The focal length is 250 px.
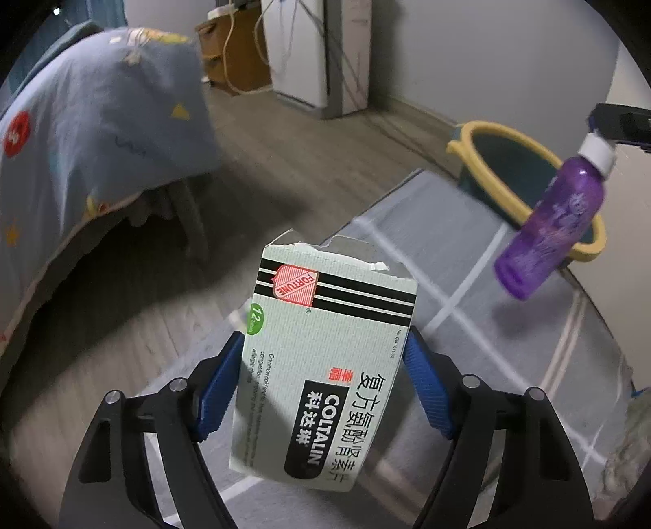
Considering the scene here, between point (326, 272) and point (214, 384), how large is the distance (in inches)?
2.44

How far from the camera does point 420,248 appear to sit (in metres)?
0.20

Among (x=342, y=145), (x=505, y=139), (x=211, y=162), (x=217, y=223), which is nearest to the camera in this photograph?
(x=505, y=139)

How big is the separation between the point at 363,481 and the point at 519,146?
0.49 metres

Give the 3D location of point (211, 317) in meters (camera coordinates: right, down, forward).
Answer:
(-0.210, 0.089, 0.421)

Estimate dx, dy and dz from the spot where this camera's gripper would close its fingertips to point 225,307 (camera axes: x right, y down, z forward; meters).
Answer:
(-0.184, 0.035, 0.300)

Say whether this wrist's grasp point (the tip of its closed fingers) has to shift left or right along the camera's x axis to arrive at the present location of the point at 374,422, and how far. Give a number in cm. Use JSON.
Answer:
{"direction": "right", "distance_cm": 2.2}

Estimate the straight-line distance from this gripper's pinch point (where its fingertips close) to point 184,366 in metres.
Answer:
0.11

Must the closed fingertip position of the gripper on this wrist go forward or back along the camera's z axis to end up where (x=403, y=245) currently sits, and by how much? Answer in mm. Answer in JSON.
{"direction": "forward", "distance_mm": 73}

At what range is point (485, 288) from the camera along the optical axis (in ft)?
0.59

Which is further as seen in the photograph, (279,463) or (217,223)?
(217,223)

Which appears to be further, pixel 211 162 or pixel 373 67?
pixel 373 67

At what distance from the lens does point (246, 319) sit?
0.570 feet

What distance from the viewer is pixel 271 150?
0.69 meters

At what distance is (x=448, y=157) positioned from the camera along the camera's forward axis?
669 mm

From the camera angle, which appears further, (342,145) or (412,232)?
(342,145)

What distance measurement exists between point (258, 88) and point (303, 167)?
89.5 cm

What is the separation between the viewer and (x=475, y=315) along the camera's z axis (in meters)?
0.17

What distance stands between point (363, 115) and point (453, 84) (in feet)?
1.20

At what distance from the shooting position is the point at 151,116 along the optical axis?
0.25m

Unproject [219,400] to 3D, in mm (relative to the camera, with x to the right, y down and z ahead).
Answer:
(-39, 48, 76)

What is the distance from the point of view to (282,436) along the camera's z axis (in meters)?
0.10

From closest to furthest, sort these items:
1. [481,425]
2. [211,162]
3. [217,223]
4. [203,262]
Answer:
1. [481,425]
2. [211,162]
3. [203,262]
4. [217,223]

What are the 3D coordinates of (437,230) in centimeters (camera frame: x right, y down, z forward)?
(10.2, -3.4, 21.1)

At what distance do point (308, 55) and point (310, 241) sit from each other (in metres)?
0.67

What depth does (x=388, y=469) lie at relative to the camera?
12.0 cm

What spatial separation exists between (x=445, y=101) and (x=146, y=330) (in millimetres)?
1055
